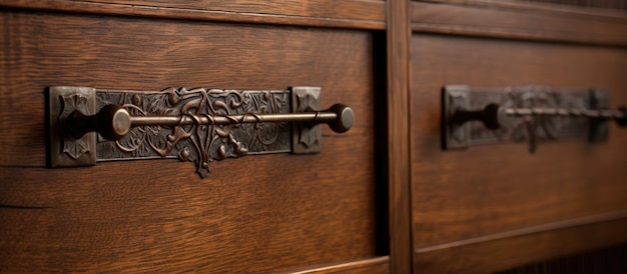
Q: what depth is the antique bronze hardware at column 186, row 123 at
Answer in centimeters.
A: 57.3 cm.
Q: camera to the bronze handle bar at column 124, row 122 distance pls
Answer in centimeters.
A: 53.9 cm.
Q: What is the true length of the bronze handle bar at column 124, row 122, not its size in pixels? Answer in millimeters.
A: 136 mm.
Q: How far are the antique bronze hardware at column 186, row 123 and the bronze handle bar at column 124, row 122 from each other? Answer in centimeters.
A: 4.3 cm.
